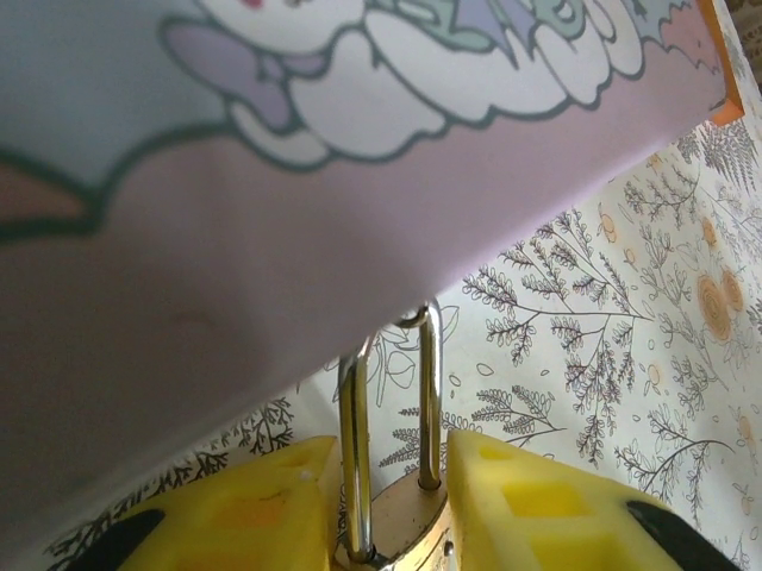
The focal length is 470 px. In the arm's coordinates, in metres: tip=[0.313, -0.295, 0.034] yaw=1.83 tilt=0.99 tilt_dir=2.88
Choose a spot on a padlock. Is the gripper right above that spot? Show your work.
Padlock: at (398, 532)
Where the gripper would land: (394, 455)
Offset right in the image ≈ -0.001 m
Offset up in the image ≈ -0.013 m
Image right, in the arm's axes = (cos(yaw), sin(yaw)) = (cos(1.83), sin(1.83)) = (-0.256, 0.967)
Image up, in the arm's axes = (-sin(yaw), cos(yaw)) = (-0.967, -0.256)
Move = offset right × image right + offset up × image up = -0.001 × (-0.256, 0.967) + (-0.013) × (-0.967, -0.256) = (0.013, 0.002) m
Target = tip + move = (0.313, -0.295) + (0.013, 0.002) = (0.326, -0.293) m
Distance to move = √(0.013² + 0.002²) = 0.013 m
Lined up (within 0.02 m)? 0.013 < 0.02, so yes
